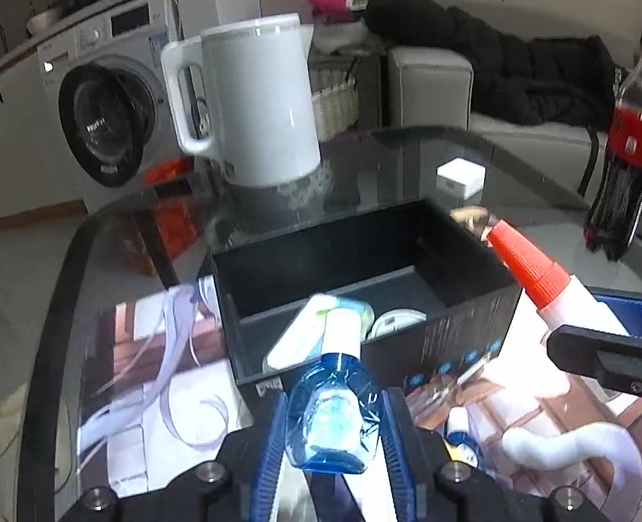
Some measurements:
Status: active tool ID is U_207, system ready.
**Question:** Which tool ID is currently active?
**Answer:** The active tool ID is U_207.

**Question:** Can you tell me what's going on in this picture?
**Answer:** A gripper is holding a small blue bottle with a white cap in front of a black box on a glass table, with a white kettle, a washing machine and a sofa behind it.

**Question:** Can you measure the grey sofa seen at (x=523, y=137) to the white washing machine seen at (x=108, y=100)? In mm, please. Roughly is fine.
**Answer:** 1311

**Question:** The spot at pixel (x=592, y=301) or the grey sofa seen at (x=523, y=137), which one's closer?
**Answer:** spot at pixel (x=592, y=301)

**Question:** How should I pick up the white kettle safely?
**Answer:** Hold it by its handle and keep it upright in case there is hot water inside.

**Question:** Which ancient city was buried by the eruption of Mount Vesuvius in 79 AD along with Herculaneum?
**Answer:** Pompeii

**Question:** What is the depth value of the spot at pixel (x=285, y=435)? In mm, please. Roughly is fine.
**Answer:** 111

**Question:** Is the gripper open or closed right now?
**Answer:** Closed around a small bottle

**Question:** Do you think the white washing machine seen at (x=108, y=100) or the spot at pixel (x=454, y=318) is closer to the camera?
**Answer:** spot at pixel (x=454, y=318)

